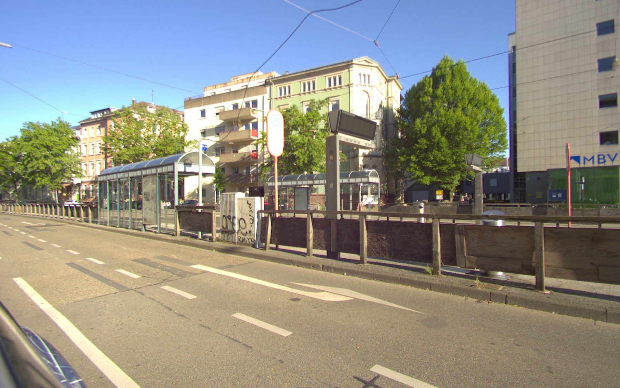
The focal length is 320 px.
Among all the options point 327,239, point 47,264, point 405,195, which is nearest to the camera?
point 327,239

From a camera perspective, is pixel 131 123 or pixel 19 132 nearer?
pixel 131 123

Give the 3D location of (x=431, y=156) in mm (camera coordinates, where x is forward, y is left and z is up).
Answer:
(28527, -11176, 3138)

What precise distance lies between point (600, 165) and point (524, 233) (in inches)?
1180

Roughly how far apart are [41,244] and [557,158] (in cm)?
3971

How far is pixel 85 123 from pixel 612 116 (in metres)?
74.9

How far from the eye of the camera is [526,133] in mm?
33219

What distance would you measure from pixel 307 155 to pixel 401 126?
10.8 meters

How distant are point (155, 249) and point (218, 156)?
36.9 meters

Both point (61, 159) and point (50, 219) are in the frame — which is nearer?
point (50, 219)

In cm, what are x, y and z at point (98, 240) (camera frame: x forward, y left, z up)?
(1169, 751, -168)

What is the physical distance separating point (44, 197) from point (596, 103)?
8983cm

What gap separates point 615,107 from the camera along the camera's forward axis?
28.8 meters

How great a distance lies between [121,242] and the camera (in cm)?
1126

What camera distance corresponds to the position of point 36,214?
88.4 feet

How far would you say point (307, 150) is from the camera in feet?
99.0

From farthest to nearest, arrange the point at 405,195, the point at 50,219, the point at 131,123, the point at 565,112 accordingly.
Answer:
the point at 405,195 → the point at 131,123 → the point at 565,112 → the point at 50,219

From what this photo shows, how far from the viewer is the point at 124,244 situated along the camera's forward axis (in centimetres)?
1060

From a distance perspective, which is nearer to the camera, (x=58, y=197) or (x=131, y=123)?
(x=131, y=123)

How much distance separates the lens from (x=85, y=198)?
59.8 meters

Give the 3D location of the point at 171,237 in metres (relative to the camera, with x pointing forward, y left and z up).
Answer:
(11.20, 4.65, -1.52)

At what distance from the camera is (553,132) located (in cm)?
3173

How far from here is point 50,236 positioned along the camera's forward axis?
13.3 m
